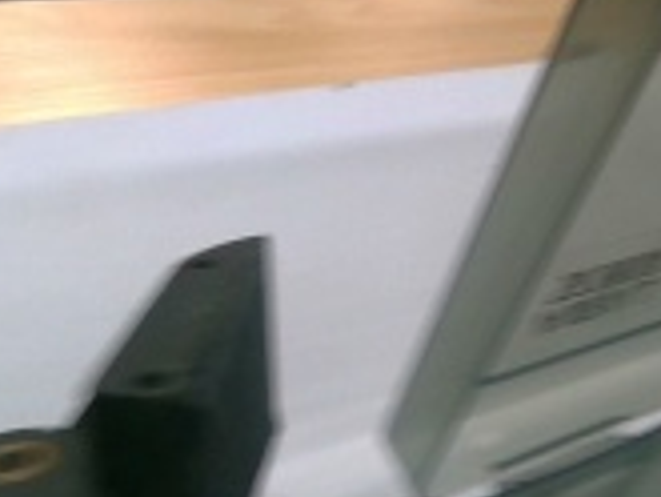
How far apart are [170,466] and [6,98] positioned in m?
0.241

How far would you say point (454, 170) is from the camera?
10.63 inches

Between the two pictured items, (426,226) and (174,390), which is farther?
(426,226)

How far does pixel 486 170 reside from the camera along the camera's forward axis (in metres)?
0.274

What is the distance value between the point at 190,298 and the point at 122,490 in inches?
0.91

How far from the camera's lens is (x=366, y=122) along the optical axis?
0.916 ft

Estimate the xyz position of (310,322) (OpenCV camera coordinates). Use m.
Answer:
(-0.004, 0.018, 0.211)

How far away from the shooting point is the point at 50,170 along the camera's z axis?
0.767 ft

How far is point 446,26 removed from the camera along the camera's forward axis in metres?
0.389

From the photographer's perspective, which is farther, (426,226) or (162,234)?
(426,226)

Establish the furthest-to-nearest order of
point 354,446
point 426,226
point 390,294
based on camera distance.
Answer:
point 426,226 → point 390,294 → point 354,446

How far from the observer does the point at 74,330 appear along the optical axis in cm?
19.6

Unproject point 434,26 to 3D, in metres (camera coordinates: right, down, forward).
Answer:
(0.047, -0.098, 0.386)

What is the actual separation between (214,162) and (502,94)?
0.117m

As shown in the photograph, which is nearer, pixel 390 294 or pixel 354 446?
pixel 354 446

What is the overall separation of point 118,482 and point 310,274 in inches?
5.85

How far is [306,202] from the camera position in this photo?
24.4 cm

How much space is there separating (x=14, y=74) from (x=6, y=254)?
0.110m

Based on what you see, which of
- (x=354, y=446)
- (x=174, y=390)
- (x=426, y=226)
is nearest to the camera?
(x=174, y=390)

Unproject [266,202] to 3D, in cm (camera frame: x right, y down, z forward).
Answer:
(-1.7, -1.2, 24.0)

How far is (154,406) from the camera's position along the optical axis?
0.244 ft

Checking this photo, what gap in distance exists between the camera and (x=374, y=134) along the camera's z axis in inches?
10.82

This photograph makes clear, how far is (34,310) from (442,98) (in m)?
0.160
